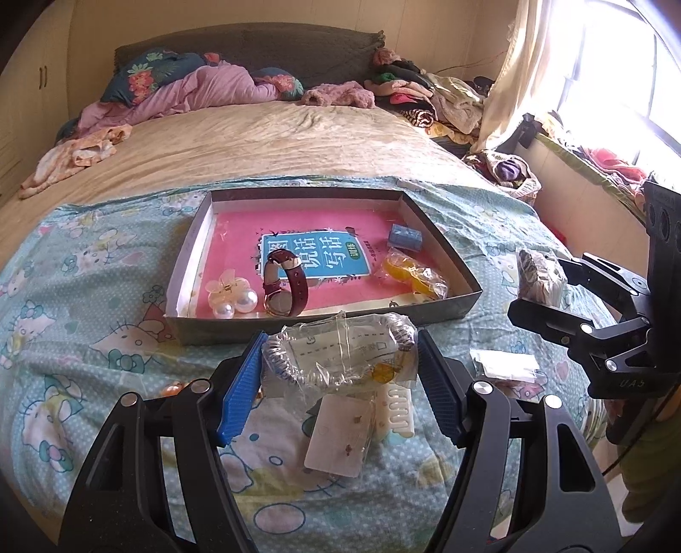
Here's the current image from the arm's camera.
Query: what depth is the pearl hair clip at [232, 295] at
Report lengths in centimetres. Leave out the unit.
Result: 21.8
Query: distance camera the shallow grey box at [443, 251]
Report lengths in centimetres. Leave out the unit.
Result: 31.5
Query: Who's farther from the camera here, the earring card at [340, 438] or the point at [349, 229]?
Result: point at [349, 229]
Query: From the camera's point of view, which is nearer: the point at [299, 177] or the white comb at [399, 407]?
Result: white comb at [399, 407]
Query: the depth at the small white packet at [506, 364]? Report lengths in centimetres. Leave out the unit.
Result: 21.9
